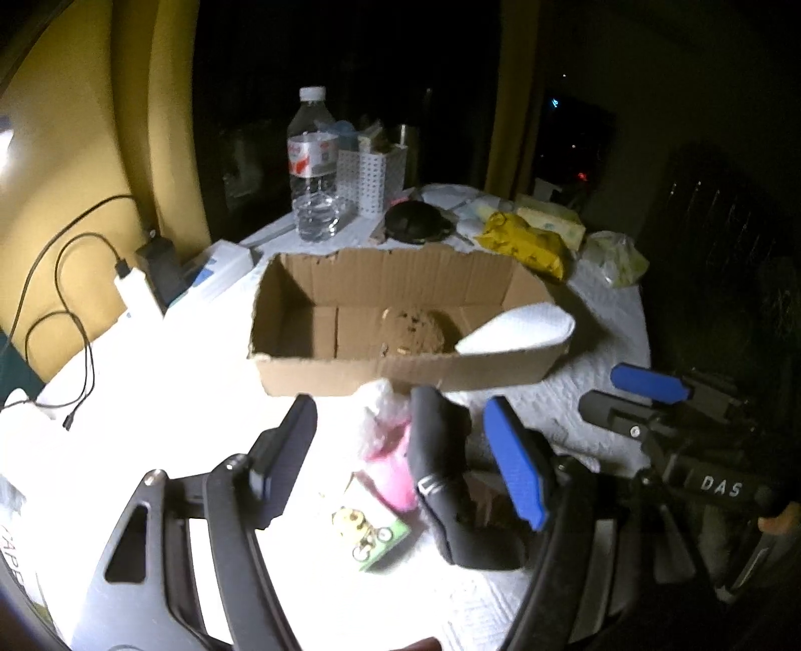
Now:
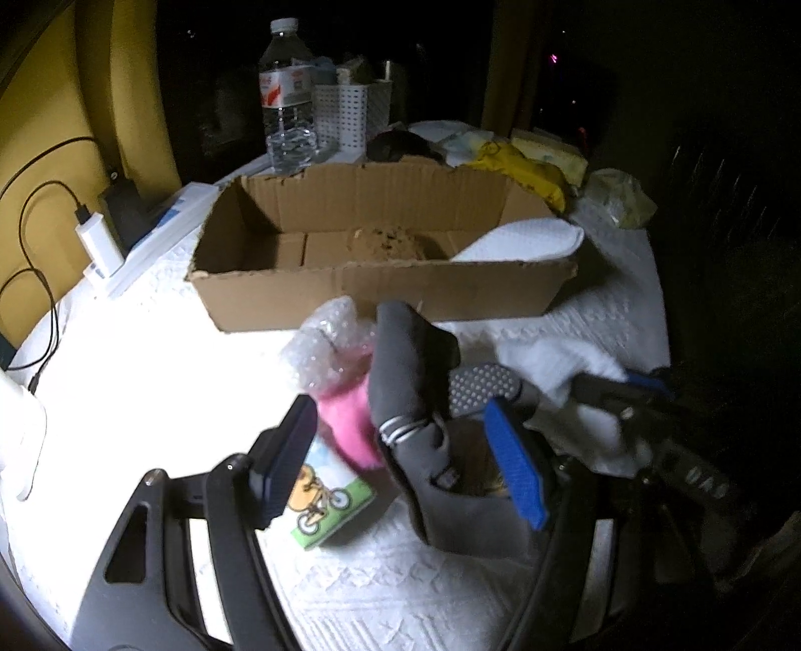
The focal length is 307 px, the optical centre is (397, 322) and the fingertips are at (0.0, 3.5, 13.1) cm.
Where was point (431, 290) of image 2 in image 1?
[449, 372]
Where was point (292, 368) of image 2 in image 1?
[346, 437]
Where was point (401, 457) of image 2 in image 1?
[433, 503]
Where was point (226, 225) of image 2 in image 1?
[269, 302]
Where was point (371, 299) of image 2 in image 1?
[403, 379]
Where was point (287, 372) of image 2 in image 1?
[342, 441]
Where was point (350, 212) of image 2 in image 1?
[376, 290]
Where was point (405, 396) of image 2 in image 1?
[437, 459]
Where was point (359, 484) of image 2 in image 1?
[398, 523]
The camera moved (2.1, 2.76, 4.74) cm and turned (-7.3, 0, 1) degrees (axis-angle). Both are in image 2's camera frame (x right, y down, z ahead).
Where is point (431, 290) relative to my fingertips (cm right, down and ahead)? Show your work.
Same point in image 1: (449, 372)
Lens distortion: small
Corrected for the turn = (449, 372) rotated by (7.3, 0, -1) degrees = (449, 332)
Disparity in y = 332 − 290 = 42 px
Pixels from centre = 332 − 322 = 10 px
Depth = (focal length × move down − pixels from centre × move ahead) / disparity = (307 × 2.76 − 10 × 4.74) / 42 = (847.32 − 47.4) / 42 = 799.92 / 42 = 19.0 cm
Right of the camera = (x − centre x) × depth / focal length = (431 − 397) × 19.0 / 307 = 2.1 cm
Down from the camera = (y − centre y) × depth / focal length = (290 − 322) × 19.0 / 307 = -2.0 cm
From the fingertips = (right, down, depth) − fingertips = (2.1, -2.0, 19.0) − (0.0, 3.5, 13.1) = (2.1, -5.5, 5.9) cm
If I closed now, would that point be between the fingertips? no
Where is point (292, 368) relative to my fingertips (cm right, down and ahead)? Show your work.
Same point in image 1: (346, 437)
Lens distortion: small
Corrected for the turn = (346, 437) rotated by (7.3, 0, -1) degrees = (350, 395)
Disparity in x = 350 − 292 = 58 px
Pixels from centre = 350 − 397 = -47 px
Depth = (focal length × move right − pixels from centre × move ahead) / disparity = (307 × 2.1 − (-47) × 4.74) / 58 = (644.7 − (-222.78)) / 58 = 867.48 / 58 = 15.0 cm
Right of the camera ≈ -5.4 cm
Down from the camera ≈ 2.3 cm
From the fingertips = (right, down, depth) − fingertips = (-5.4, 2.3, 15.0) − (0.0, 3.5, 13.1) = (-5.4, -1.2, 1.9) cm
If I closed now, would that point be between the fingertips? no
